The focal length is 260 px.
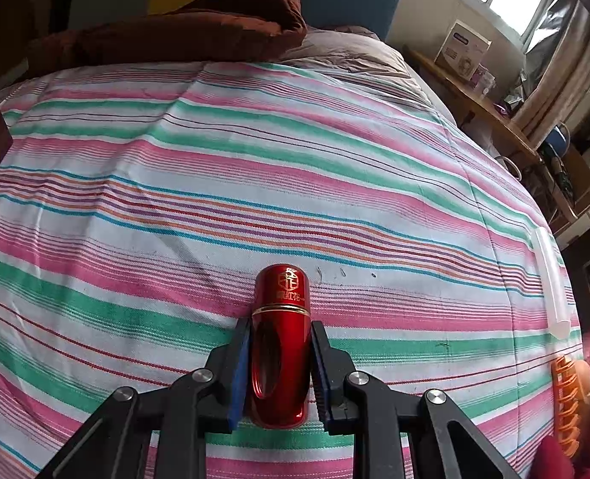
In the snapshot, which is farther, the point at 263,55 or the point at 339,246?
the point at 263,55

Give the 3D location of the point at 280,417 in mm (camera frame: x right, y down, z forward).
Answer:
(-5, 69, 84)

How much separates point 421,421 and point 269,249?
0.366ft

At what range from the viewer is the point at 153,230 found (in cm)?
13.0

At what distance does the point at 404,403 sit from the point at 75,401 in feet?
0.45

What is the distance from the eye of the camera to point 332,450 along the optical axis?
0.299 ft

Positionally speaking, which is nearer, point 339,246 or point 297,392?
point 297,392

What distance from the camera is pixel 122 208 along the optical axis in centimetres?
13.0

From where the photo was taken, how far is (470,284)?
17.5cm

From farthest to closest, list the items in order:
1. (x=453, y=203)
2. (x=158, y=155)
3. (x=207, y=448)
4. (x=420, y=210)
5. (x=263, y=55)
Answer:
1. (x=263, y=55)
2. (x=453, y=203)
3. (x=420, y=210)
4. (x=158, y=155)
5. (x=207, y=448)

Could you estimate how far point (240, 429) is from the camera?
8.9cm

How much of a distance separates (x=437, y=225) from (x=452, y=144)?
19.4 cm

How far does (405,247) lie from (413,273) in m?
0.02

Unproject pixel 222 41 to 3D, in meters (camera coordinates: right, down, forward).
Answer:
(-0.077, -0.229, 0.228)

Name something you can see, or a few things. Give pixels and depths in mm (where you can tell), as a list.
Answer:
- white tube [552, 280]
- red metal bottle [280, 344]: 97 mm

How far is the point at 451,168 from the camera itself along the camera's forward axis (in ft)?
0.85

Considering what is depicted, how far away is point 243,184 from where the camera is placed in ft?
0.54

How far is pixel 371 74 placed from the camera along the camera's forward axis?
1.208ft
